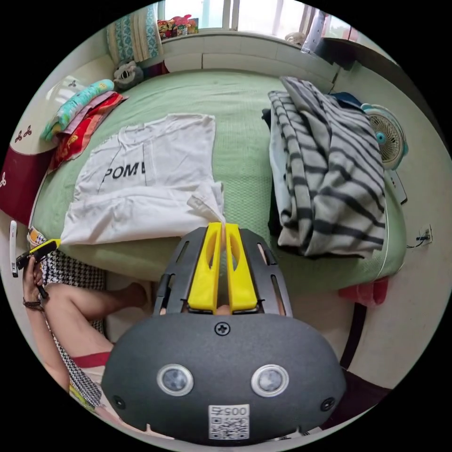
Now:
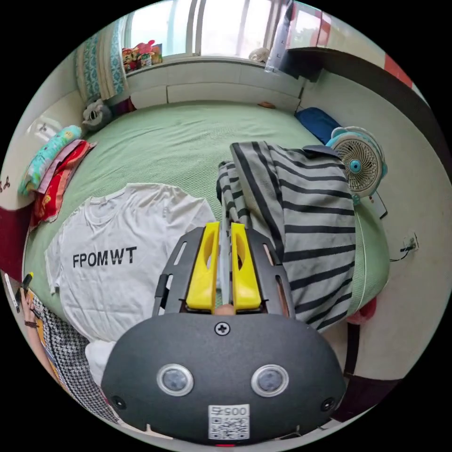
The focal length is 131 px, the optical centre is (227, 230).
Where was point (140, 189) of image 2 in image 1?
[182, 118]
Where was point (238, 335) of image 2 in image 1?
on the gripper
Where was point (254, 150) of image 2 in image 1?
[300, 83]
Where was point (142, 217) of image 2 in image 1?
[183, 136]
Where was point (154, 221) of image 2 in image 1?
[195, 138]
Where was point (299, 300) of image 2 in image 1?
[355, 174]
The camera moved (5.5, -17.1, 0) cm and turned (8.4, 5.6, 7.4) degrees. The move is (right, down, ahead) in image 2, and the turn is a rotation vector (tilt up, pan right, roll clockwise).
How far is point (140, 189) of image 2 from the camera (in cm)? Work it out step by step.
In image 1: (182, 118)
Lens distortion: too large to triangulate
Depth by eye ≈ 37.6 cm
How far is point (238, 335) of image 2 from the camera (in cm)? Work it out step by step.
In image 1: it moves with the camera, so can't triangulate
Depth by eye ≈ 4.3 cm
